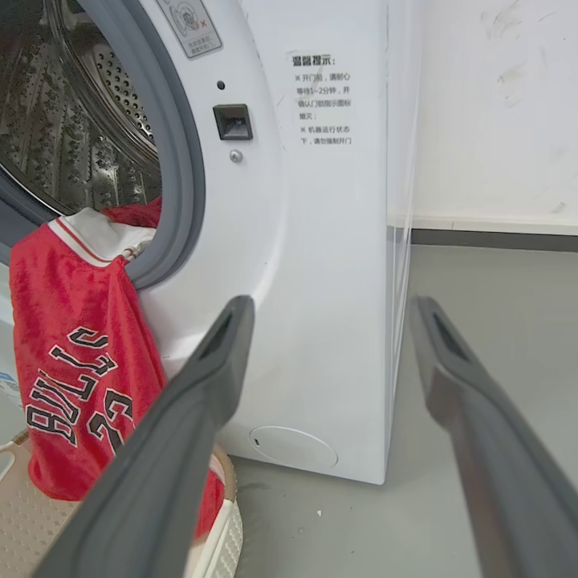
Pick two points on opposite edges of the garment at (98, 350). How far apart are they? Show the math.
Actual span ~ 14.7 cm
Edges: (15, 353), (155, 349)
Span in pixels = sqrt((155 - 15)**2 + (353 - 349)**2) = 140 px
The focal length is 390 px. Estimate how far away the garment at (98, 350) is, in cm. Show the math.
Depth = focal length * actual span / span in pixels = 390 * 14.7 / 140 = 41.0 cm
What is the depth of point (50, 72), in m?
0.61
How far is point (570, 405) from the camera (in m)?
0.59
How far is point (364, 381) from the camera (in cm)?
36.5
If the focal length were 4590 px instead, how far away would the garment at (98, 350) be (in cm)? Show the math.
Depth = focal length * actual span / span in pixels = 4590 * 14.7 / 140 = 481.9 cm
